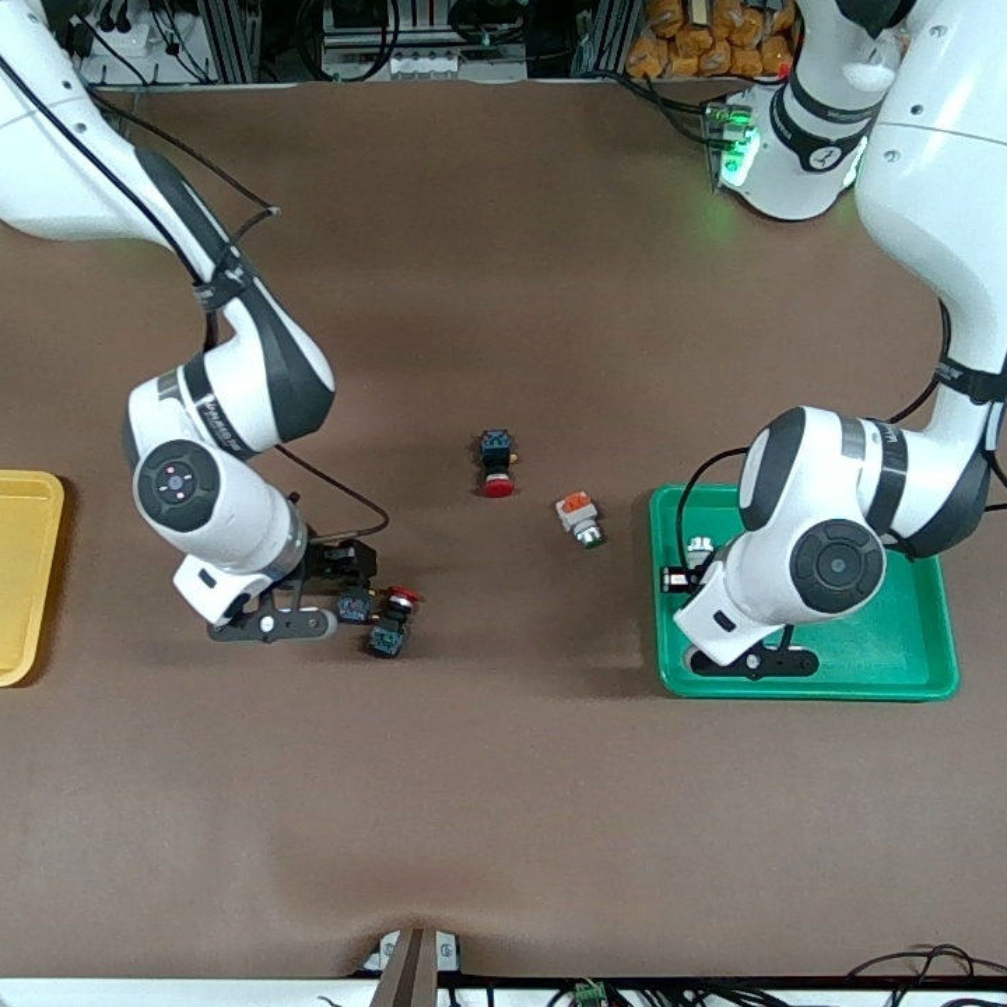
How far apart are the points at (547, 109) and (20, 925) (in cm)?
125.4
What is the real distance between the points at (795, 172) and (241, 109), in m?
0.78
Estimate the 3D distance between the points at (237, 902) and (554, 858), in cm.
34.4
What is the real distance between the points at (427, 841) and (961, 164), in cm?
79.0
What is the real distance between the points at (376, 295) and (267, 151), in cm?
29.0
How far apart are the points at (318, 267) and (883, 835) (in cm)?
97.0
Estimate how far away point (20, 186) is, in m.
0.65
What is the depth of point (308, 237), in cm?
126.6
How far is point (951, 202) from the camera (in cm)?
62.4
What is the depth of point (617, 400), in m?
1.17
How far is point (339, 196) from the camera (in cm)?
128.3
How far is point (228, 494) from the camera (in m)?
0.68
